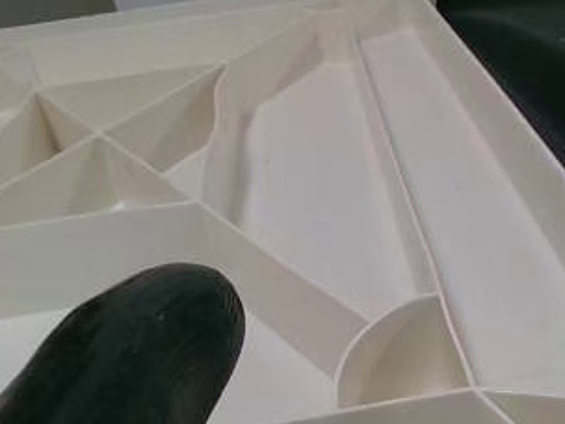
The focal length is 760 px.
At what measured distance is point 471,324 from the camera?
18.3 cm

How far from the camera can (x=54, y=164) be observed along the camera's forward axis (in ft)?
1.00

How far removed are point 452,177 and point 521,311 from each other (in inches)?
3.08

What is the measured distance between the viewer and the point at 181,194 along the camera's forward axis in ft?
0.92

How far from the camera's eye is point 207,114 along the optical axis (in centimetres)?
35.1

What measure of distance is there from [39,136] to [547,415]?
0.29m

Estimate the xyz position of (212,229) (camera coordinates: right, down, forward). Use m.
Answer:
(-0.020, 0.005, 0.229)

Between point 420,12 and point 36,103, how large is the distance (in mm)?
208

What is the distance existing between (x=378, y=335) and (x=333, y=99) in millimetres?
218

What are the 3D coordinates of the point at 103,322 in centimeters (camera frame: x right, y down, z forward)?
(-1.8, 1.1, 8.0)

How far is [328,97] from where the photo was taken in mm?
376

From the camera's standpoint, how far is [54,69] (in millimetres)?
436

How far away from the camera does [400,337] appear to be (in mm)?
173

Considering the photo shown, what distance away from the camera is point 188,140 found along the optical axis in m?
0.35

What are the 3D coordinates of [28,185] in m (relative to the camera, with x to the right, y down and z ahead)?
(-0.093, -0.010, 0.294)

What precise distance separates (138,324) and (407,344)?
10.6 cm

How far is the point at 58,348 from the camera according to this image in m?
0.08

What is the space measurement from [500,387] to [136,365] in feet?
0.32
